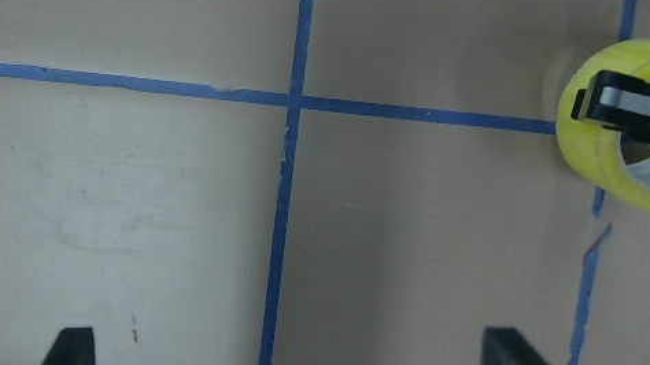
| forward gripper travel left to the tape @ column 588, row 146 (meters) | 0.268 |
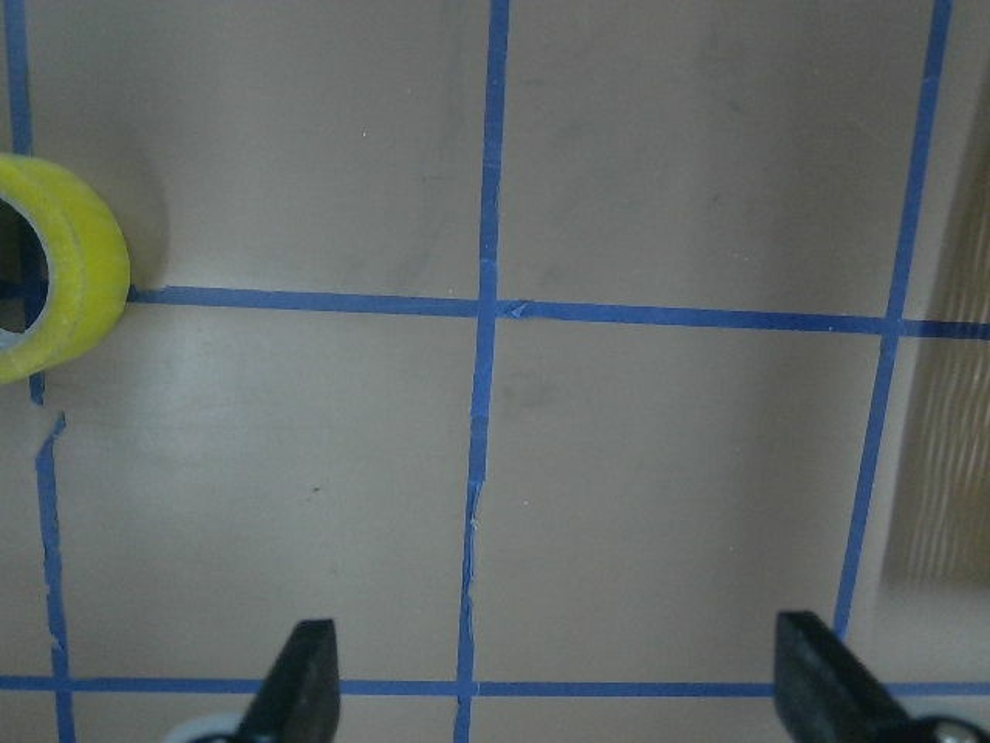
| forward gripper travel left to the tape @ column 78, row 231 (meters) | 0.195 |
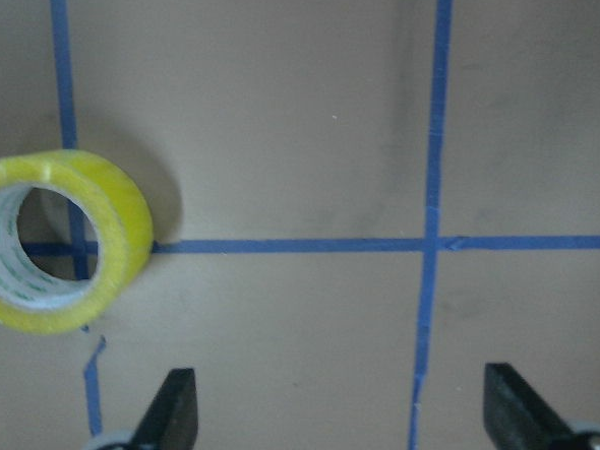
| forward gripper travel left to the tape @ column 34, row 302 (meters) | 0.138 |
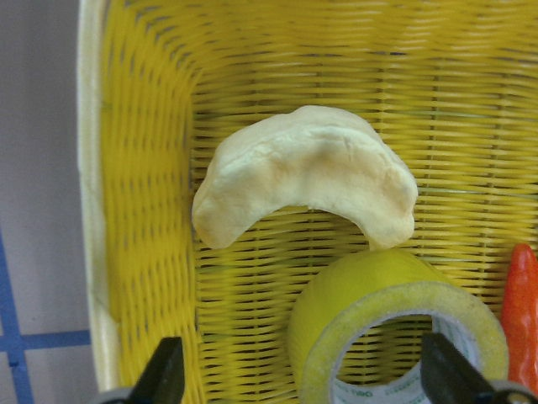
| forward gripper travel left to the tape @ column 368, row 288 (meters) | 0.030 |
